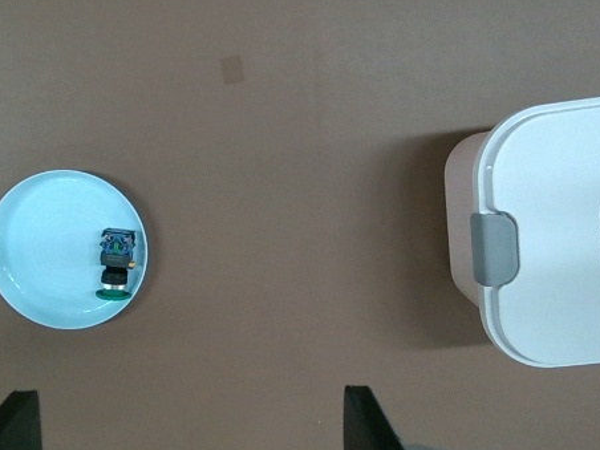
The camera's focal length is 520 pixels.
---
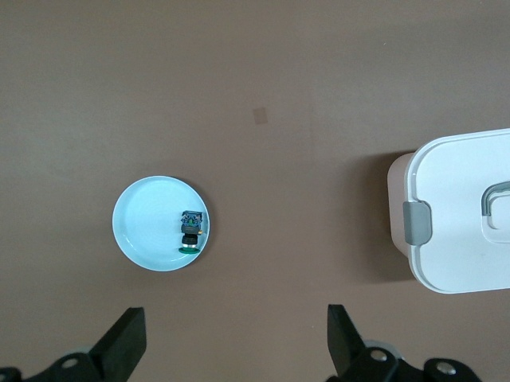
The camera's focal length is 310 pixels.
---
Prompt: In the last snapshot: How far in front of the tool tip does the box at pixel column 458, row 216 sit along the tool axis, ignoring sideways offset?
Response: approx. 0.282 metres

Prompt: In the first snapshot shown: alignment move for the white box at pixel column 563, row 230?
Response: right 0.301 metres / up 0.013 metres

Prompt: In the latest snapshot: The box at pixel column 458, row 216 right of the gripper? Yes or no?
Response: yes

